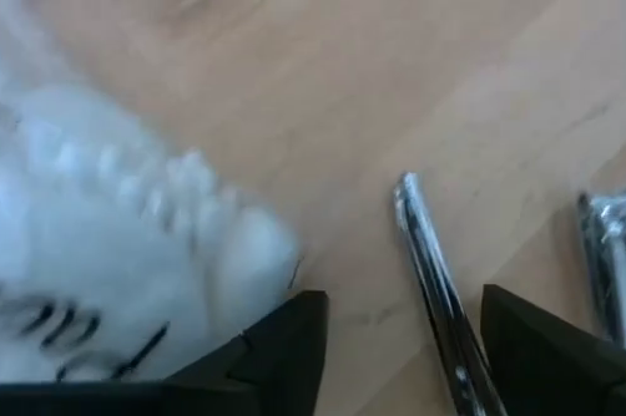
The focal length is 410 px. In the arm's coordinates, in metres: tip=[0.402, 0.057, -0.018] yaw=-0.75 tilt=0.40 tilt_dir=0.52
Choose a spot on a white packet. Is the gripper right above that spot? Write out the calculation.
White packet: pixel (74, 287)
Where the gripper would land: (401, 298)
Error right in the image ≈ -0.078 m
Error up in the image ≈ 0.005 m
Image right, in the arm's axes = (cos(yaw), sin(yaw)) = (cos(-0.75), sin(-0.75)) = (0.732, -0.682)
Image up, in the arm's axes = (-sin(yaw), cos(yaw)) = (0.682, 0.732)
Move = error right × image right + error up × image up = -0.078 × (0.732, -0.682) + 0.005 × (0.682, 0.732) = (-0.054, 0.057) m
Goal = tip + move = (0.402, 0.057) + (-0.054, 0.057) = (0.348, 0.114) m
Length of the move = √((-0.054)² + 0.057²) = 0.079 m
Lined up (within 0.02 m)? 0.079 ≥ 0.02, so no
